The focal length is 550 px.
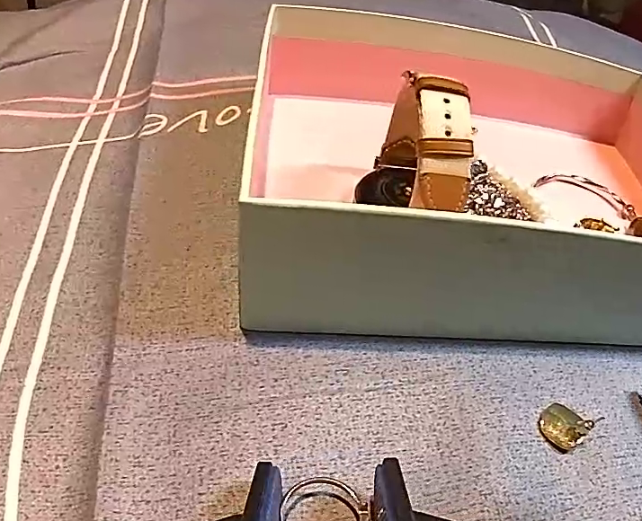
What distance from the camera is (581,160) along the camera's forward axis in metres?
0.27

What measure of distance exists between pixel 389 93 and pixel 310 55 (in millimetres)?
44

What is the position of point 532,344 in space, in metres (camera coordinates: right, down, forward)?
(0.070, 0.026, 0.171)

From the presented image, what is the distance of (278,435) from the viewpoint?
0.450ft

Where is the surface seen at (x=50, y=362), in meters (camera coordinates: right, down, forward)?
(-0.083, 0.029, 0.153)

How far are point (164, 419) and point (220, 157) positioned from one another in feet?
0.41

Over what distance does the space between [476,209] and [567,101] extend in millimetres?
116

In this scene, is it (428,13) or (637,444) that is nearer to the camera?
(637,444)

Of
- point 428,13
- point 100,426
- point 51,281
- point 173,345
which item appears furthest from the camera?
point 428,13

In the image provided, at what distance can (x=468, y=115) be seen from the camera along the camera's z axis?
6.58 inches

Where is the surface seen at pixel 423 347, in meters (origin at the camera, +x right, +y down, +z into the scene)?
(0.032, 0.026, 0.166)

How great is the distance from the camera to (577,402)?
0.508 feet

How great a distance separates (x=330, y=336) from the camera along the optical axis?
166 mm

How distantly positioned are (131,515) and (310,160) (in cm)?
15.8

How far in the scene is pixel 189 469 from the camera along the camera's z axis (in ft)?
0.42

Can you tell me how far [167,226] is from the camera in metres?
0.20

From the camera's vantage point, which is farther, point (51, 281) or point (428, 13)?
point (428, 13)

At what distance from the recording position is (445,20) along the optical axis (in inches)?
15.63

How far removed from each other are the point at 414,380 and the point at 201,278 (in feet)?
0.25

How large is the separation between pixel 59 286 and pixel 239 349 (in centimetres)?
7.3

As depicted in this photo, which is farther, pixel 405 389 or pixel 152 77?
pixel 152 77

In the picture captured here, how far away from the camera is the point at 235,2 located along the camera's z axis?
1.203 feet

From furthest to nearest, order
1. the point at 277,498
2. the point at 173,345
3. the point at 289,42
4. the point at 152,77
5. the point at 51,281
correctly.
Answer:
the point at 152,77 > the point at 289,42 > the point at 51,281 > the point at 173,345 > the point at 277,498
